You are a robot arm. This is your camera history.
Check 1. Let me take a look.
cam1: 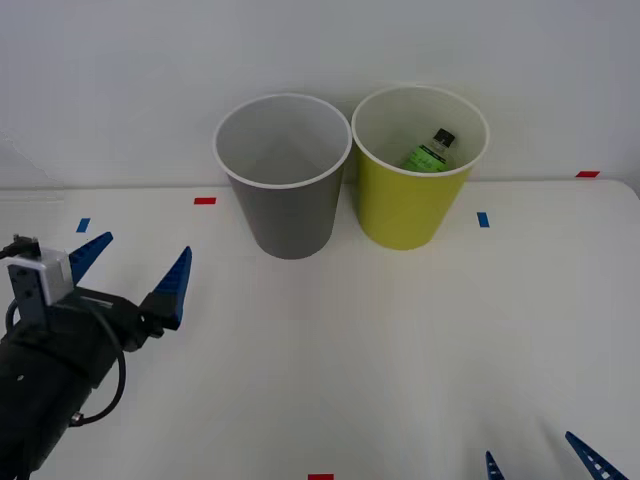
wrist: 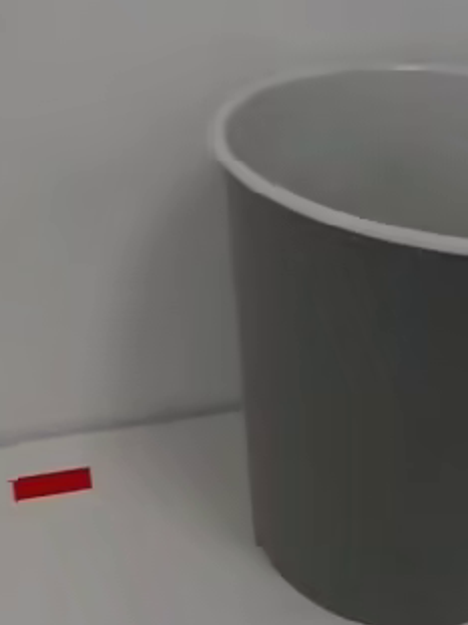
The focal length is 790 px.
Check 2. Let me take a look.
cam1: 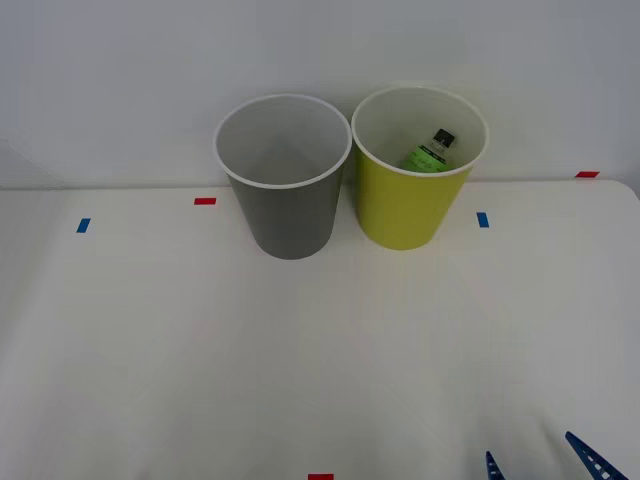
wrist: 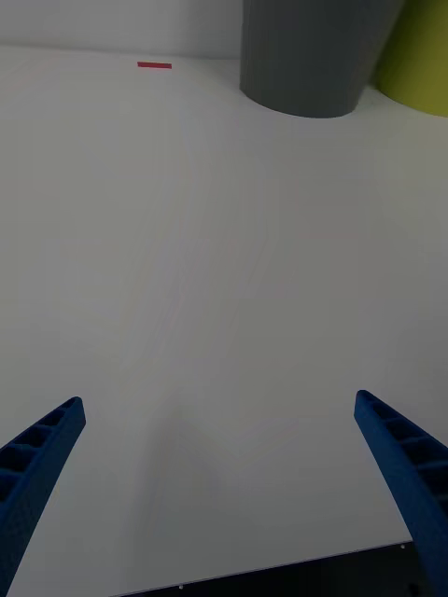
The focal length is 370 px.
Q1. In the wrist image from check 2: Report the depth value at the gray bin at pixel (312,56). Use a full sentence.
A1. The distance between the lens and the gray bin at pixel (312,56) is 38.6 cm.

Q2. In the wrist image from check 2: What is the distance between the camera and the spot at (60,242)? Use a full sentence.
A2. The camera sees the spot at (60,242) at a depth of 26.4 cm.

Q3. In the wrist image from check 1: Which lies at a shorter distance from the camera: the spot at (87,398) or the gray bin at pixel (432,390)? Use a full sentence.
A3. Weighing the spot at (87,398) against the gray bin at pixel (432,390) for camera distance, the nearer is the gray bin at pixel (432,390).

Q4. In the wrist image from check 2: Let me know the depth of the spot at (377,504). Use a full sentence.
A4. Seen from the camera, the spot at (377,504) lies at a depth of 17.3 cm.

